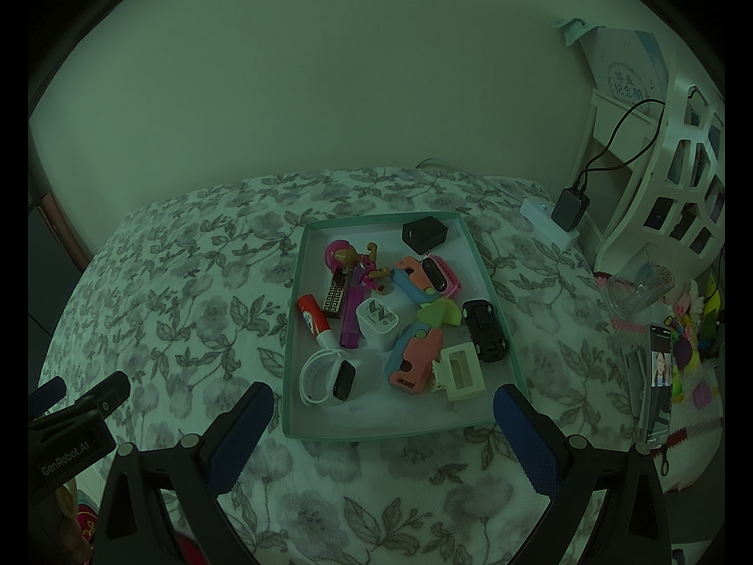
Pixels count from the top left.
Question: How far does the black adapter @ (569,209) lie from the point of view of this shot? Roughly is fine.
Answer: Close to 0.33 m.

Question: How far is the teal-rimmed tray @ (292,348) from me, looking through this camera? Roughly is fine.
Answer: It's roughly 0.27 m from the lens.

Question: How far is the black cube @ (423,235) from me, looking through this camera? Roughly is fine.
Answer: Looks like 0.35 m.

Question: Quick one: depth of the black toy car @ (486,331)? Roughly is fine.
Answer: Somewhere near 0.27 m.

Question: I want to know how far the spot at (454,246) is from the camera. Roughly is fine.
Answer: That's 0.38 m.

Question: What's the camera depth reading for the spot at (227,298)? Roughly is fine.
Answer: Close to 0.34 m.

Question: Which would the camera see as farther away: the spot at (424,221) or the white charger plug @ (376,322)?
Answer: That's the spot at (424,221).

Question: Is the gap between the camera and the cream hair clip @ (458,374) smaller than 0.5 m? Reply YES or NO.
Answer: YES.

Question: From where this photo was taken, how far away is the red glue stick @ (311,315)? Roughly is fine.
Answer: 0.29 m.

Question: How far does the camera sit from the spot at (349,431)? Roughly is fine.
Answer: Roughly 0.24 m.

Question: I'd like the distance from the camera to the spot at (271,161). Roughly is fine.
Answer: Close to 0.54 m.

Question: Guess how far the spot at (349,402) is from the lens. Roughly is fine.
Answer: Its depth is about 0.26 m.

